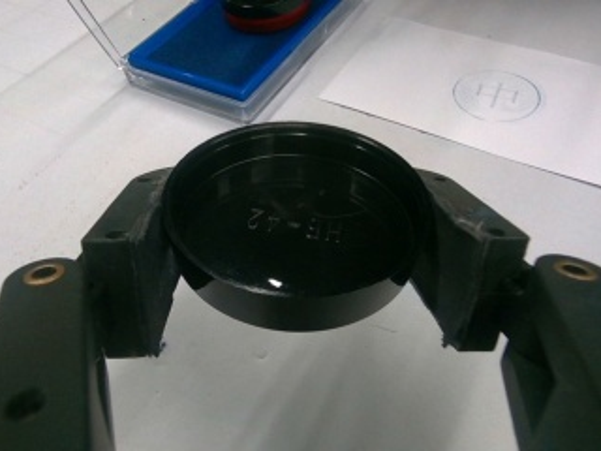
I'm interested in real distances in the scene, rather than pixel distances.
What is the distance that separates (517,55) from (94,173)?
9.00 inches

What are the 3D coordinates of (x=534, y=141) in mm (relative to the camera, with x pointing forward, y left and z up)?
(190, -104, 37)

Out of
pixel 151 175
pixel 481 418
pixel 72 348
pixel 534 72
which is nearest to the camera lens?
pixel 72 348

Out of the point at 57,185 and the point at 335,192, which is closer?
the point at 335,192

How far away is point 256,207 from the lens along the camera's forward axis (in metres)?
0.106

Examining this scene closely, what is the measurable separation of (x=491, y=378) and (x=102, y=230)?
0.123 m

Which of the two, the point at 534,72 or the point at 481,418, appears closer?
the point at 481,418

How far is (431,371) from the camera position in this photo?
135 mm

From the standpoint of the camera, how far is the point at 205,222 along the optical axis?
0.338 feet

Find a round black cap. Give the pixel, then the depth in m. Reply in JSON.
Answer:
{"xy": [293, 235], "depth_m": 0.102}

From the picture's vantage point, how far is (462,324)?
0.275 ft

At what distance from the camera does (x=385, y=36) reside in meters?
0.245

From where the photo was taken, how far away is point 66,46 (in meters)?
0.265

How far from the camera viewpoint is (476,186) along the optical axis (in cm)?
17.7

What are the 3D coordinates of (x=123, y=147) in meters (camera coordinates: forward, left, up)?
(0.203, 0.092, 0.040)

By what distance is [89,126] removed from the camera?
214 mm

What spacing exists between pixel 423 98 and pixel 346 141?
0.119 m

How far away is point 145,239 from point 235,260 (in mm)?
26
